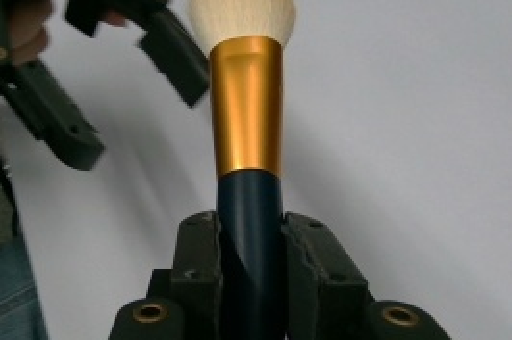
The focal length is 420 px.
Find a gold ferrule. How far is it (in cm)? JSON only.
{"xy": [245, 56], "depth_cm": 9.7}
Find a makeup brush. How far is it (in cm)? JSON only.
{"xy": [243, 14], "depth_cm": 9.8}
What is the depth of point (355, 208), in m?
0.235
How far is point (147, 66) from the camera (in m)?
0.343
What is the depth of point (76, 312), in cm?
22.5
